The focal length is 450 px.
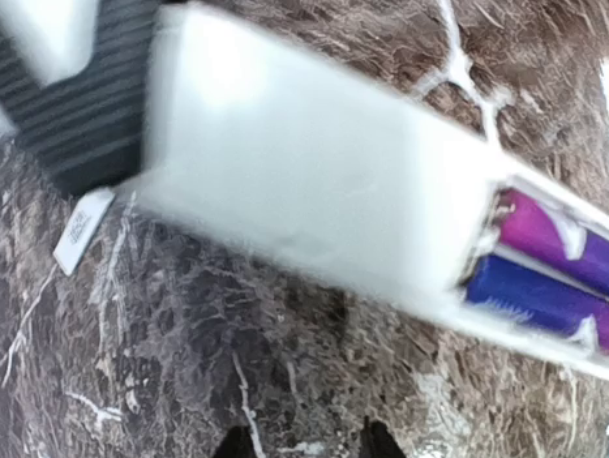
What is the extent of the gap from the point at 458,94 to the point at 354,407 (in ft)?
0.54

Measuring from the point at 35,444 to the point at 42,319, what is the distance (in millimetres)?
128

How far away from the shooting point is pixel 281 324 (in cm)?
23.8

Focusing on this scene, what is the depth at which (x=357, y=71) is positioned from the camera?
0.23 meters

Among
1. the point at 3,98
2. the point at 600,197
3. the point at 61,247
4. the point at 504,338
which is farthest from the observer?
the point at 61,247

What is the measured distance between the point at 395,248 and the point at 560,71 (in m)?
0.18

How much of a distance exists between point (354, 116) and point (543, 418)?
18.8 cm

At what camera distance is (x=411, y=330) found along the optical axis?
20.8 centimetres

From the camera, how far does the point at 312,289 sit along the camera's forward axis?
0.23m

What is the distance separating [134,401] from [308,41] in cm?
26.2

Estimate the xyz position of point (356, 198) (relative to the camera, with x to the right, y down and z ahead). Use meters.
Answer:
(0.007, -0.004, 0.061)

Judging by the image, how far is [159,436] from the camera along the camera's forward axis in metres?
0.27

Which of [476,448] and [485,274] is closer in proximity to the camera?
[485,274]

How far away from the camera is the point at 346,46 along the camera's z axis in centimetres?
23.6

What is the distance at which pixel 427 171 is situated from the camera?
0.203 ft

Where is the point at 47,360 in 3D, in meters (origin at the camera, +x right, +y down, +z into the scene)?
(-0.219, 0.116, 0.330)

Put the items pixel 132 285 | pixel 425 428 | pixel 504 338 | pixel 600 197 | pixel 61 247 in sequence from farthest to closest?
pixel 61 247 → pixel 132 285 → pixel 425 428 → pixel 600 197 → pixel 504 338

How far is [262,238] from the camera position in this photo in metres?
0.06

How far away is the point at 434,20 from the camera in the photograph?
214mm

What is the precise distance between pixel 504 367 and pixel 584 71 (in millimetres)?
147

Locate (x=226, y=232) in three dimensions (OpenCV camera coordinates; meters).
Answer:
(-0.011, 0.001, 0.060)

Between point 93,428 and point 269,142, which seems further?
point 93,428

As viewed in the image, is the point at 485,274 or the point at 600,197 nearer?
the point at 485,274
